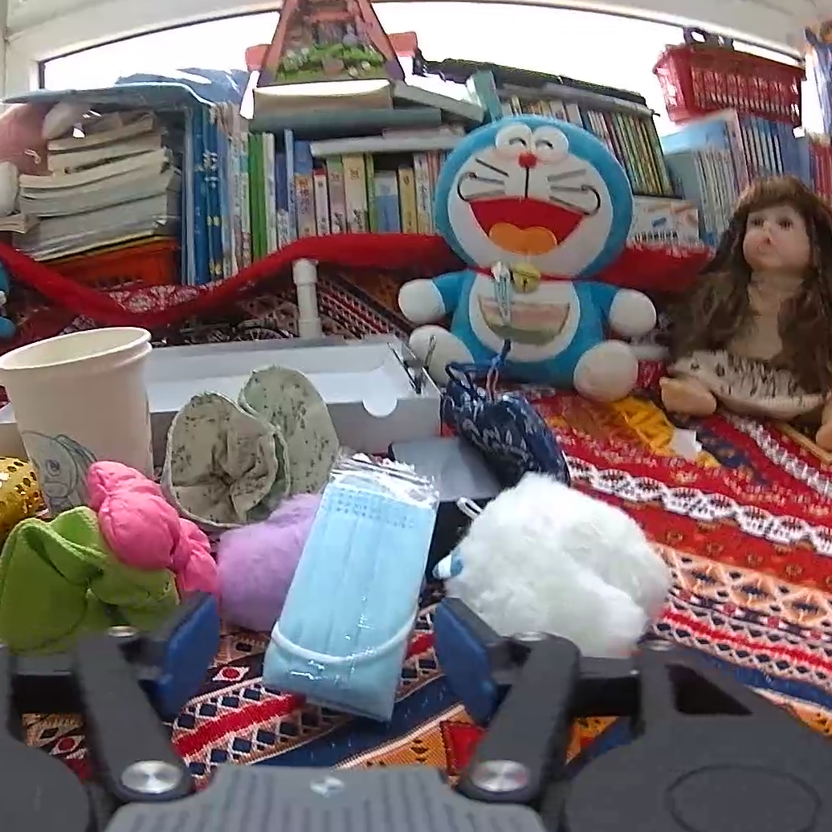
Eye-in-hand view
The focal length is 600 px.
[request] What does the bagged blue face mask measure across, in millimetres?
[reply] 38 mm
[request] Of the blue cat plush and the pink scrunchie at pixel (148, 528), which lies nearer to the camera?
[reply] the pink scrunchie
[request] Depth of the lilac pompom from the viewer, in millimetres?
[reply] 209 mm
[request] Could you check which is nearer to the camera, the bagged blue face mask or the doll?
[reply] the bagged blue face mask
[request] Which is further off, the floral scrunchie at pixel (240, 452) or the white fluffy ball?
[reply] the floral scrunchie
